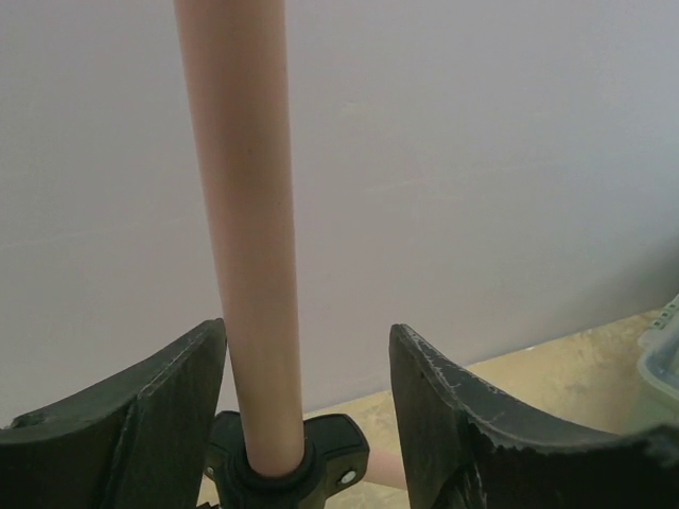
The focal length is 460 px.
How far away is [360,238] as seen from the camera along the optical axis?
39.7 centimetres

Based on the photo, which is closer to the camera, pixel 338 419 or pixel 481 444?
pixel 481 444

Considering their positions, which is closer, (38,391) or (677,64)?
(38,391)

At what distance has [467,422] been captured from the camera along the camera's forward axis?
0.236 ft

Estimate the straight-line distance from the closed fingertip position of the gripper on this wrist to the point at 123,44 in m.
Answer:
0.23

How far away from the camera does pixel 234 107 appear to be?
8.2cm

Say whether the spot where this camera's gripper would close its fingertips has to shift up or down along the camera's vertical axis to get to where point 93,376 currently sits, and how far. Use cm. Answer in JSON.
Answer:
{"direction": "down", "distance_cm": 7.6}

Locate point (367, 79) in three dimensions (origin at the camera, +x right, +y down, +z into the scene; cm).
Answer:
(2.0, -12.6, 33.0)

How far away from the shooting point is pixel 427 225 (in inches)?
16.34

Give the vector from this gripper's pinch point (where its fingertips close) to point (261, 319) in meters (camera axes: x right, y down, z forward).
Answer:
(-0.008, -0.010, -0.040)

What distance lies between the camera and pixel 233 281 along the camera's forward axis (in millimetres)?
102

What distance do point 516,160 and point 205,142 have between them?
0.38 meters

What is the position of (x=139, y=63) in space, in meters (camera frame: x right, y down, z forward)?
(-0.122, -0.117, 0.275)

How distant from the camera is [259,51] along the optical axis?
0.258 feet

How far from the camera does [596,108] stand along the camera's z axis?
0.42 meters

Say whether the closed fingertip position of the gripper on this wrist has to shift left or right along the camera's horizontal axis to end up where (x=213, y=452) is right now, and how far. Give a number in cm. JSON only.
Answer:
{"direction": "left", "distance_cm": 3.2}

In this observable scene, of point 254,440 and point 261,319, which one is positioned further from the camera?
point 254,440

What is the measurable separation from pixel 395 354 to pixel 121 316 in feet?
0.95

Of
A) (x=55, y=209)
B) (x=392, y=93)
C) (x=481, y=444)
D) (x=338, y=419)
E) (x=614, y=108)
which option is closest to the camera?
(x=481, y=444)

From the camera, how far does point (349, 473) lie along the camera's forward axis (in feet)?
0.53

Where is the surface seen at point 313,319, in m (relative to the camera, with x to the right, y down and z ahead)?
(-0.024, 0.060, 0.423)

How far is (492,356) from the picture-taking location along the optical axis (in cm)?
54.3

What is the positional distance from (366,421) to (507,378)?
0.17 metres

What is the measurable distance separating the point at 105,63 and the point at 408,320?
0.34 meters

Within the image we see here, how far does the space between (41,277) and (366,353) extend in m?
0.29

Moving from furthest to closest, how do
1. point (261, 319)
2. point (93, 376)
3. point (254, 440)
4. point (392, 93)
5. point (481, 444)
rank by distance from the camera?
point (93, 376) → point (392, 93) → point (254, 440) → point (261, 319) → point (481, 444)

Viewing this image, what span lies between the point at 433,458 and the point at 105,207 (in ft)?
0.96
